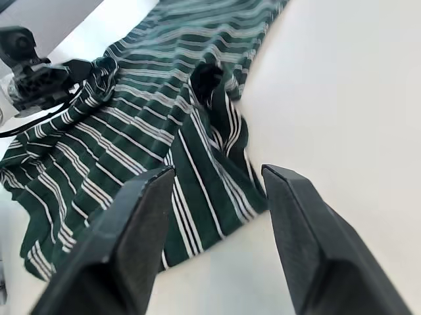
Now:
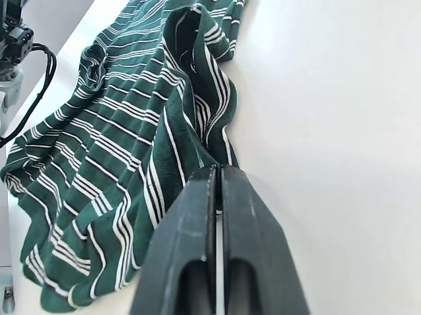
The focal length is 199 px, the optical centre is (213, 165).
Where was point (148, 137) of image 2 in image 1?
[161, 154]
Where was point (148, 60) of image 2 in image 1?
[162, 82]
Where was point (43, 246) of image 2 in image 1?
[43, 243]
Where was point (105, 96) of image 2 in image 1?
[116, 107]
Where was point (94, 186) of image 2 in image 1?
[103, 191]
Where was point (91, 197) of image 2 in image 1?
[100, 201]
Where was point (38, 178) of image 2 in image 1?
[39, 176]
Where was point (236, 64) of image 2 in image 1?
[245, 107]
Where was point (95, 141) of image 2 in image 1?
[105, 150]
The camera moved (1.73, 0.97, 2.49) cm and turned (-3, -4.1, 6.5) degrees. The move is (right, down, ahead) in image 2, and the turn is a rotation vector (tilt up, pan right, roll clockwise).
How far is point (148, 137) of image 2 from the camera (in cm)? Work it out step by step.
Same point in image 1: (161, 154)
Lens distortion: small
With the camera's turn undone = (161, 154) rotated by (3, 4.1, -6.5) degrees = (174, 149)
Disparity in x = 174 - 148 = 26 px
Pixels from centre = 174 - 213 = -39 px
Depth = (focal length · move right - pixels from centre · move ahead) / disparity = (199 · 1.73 - (-39) · 2.49) / 26 = (344.27 - (-97.11)) / 26 = 441.38 / 26 = 17.0 cm
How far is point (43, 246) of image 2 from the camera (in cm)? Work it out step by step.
Same point in image 1: (43, 243)
Lens distortion: small
With the camera's turn undone = (43, 243) rotated by (3, 4.1, -6.5) degrees = (78, 244)
Disparity in x = 78 - 43 = 35 px
Pixels from centre = 78 - 213 = -135 px
Depth = (focal length · move right - pixels from centre · move ahead) / disparity = (199 · 1.73 - (-135) · 2.49) / 35 = (344.27 - (-336.15)) / 35 = 680.42 / 35 = 19.4 cm
